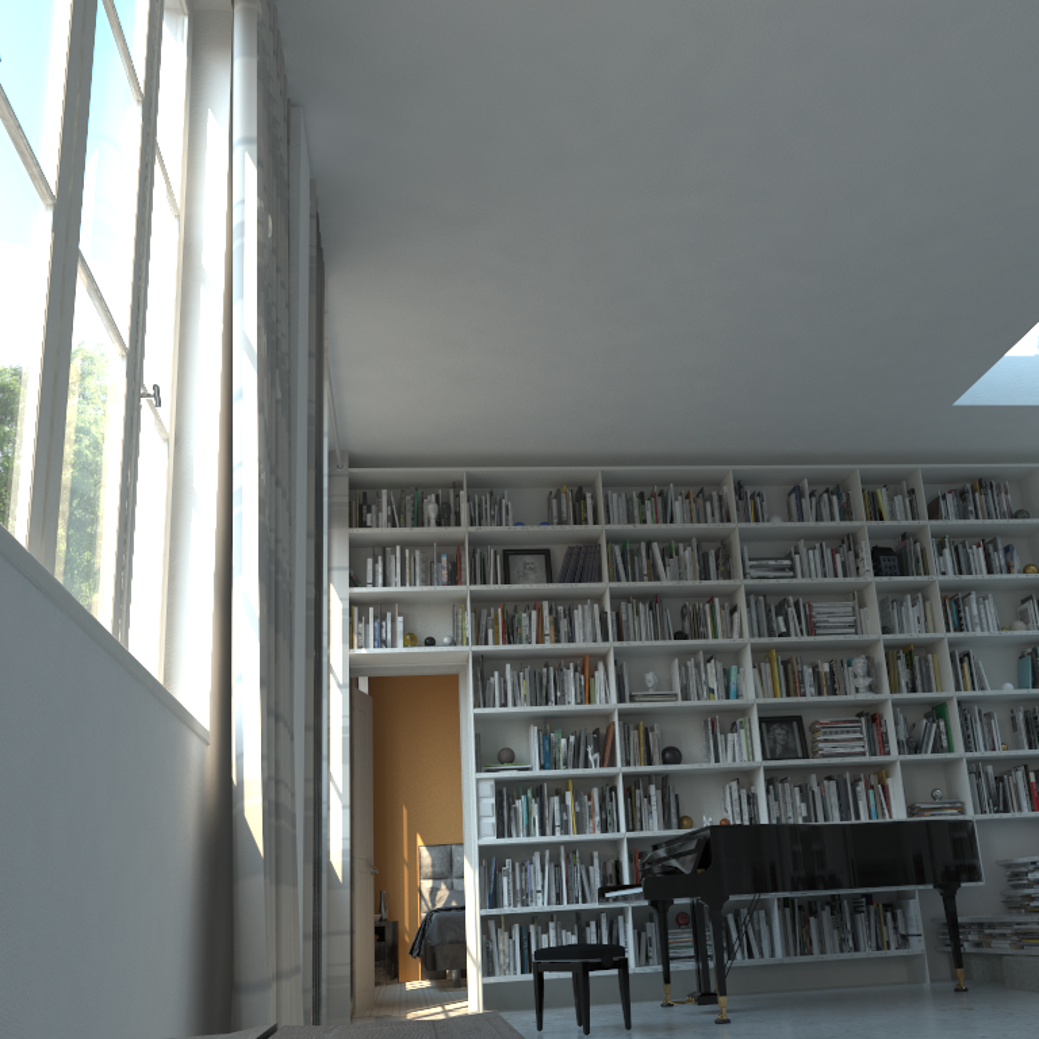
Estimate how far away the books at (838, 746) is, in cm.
733.2
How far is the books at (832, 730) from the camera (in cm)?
735.5
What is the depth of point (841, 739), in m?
7.330
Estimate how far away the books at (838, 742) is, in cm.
733.3
